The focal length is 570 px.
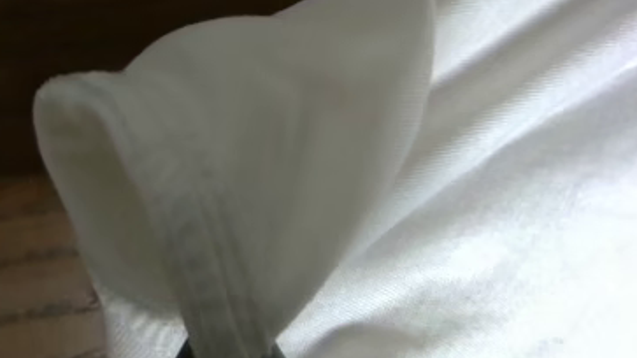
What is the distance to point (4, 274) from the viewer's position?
0.113 metres

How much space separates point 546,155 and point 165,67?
0.302ft

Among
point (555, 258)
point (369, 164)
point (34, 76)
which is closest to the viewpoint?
point (34, 76)

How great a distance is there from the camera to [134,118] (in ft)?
0.346

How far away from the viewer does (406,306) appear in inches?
5.63

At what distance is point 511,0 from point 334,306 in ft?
0.256

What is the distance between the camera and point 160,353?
12.5 cm

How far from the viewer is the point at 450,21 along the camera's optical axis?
4.90 inches

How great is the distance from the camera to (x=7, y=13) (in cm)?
10.1

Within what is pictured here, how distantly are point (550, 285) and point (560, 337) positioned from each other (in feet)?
0.055

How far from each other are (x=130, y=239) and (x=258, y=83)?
42 mm

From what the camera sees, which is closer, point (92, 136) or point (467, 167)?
point (92, 136)

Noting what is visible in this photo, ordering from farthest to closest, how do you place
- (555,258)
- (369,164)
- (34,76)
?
1. (555,258)
2. (369,164)
3. (34,76)

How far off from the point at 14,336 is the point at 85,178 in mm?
40

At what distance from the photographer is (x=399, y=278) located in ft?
0.457

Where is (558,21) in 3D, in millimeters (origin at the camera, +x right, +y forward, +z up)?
(53, 135, 35)

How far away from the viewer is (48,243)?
114mm

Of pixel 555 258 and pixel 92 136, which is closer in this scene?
pixel 92 136

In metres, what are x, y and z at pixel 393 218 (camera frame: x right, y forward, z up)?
(0.016, 0.134, -0.009)

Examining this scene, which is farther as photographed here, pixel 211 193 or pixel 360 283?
pixel 360 283

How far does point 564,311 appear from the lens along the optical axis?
15.9cm

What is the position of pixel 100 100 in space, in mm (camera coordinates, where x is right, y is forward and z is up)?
(-42, 104, 15)
